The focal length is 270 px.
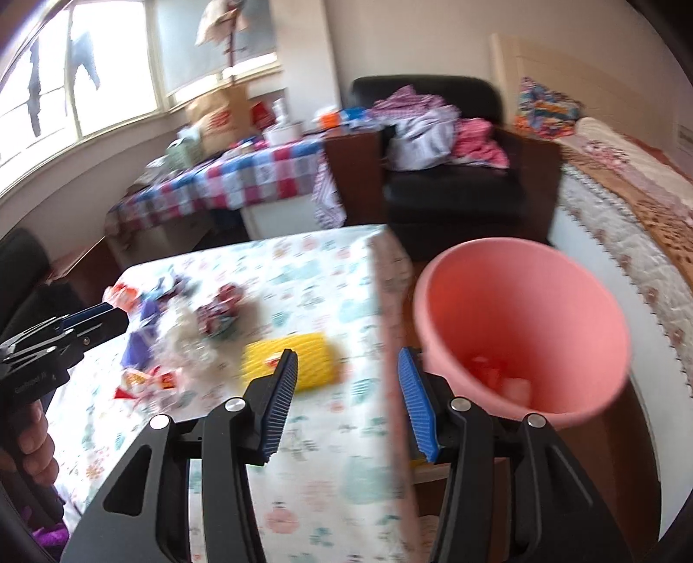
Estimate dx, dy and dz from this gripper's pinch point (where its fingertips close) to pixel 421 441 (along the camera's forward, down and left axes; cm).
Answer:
(-5.4, 1.5, -2.3)

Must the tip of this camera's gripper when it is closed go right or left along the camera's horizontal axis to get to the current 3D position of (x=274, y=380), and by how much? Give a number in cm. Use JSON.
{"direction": "left", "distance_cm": 2.8}

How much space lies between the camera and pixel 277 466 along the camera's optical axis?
0.159 m

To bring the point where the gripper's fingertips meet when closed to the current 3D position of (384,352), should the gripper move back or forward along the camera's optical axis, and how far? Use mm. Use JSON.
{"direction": "forward", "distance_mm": 93}

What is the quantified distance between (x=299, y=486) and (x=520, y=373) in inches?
12.86

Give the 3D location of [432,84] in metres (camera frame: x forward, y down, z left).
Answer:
(1.021, -1.023, -0.428)

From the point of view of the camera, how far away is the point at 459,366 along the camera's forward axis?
0.161m

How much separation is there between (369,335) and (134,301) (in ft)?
1.293

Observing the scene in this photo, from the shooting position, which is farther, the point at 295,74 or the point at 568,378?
the point at 295,74

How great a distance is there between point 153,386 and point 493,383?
16.07 inches

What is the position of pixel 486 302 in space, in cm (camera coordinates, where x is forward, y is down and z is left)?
(30.7, 2.1, -17.6)

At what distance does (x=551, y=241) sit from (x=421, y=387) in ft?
4.013

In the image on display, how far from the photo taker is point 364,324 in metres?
0.249

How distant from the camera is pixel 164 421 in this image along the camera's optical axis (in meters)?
0.060

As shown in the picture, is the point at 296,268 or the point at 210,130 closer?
the point at 296,268

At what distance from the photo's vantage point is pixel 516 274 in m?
0.280

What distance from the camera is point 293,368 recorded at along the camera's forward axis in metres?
0.109

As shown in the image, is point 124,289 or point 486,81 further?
point 486,81

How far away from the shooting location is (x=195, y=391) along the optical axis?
0.218m

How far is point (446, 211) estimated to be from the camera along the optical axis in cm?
87.7

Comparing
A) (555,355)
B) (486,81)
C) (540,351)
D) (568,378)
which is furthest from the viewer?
(486,81)

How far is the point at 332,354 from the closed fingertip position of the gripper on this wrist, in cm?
11.2

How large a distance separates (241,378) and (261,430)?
181mm

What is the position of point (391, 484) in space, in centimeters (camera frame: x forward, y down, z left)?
(13.5, 12.8, -2.8)

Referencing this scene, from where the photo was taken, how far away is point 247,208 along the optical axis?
1058 millimetres

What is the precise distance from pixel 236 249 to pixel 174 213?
94.9 centimetres

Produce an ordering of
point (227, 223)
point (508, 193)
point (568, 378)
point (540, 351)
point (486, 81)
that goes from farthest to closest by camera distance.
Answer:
point (227, 223) > point (486, 81) > point (508, 193) > point (540, 351) > point (568, 378)
